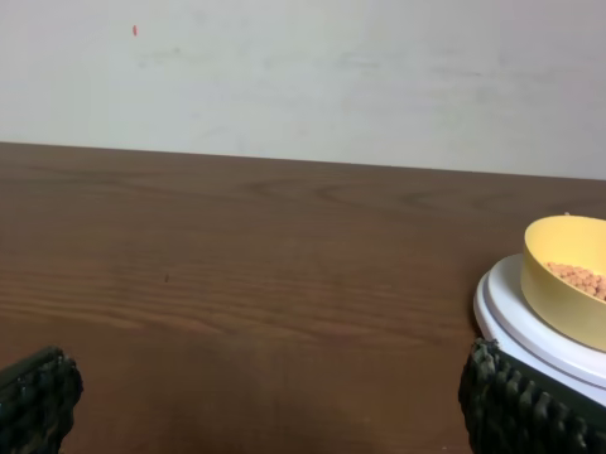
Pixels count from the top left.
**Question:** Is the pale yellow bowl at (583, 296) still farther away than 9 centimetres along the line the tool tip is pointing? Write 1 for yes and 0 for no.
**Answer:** 1

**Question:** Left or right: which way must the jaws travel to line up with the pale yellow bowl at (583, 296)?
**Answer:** Right, no doubt.

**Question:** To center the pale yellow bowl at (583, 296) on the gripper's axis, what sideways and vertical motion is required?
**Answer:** Go 19.4 centimetres to the right and 7.8 centimetres down.

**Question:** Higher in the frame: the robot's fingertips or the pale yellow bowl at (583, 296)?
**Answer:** The pale yellow bowl at (583, 296) is higher in the frame.

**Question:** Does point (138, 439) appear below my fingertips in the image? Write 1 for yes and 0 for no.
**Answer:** 1.

